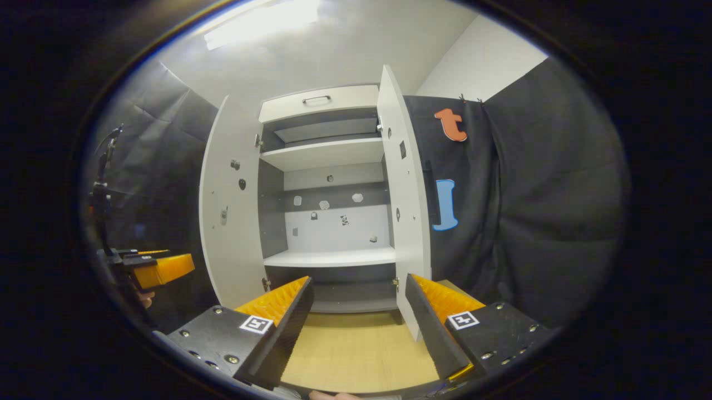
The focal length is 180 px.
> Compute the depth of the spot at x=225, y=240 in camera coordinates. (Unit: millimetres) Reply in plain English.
Roughly 372 millimeters from the viewpoint.
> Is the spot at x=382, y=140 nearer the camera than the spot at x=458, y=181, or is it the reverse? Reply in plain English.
The spot at x=382, y=140 is nearer.
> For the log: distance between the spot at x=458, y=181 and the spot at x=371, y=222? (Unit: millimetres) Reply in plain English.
Just about 569 millimeters.
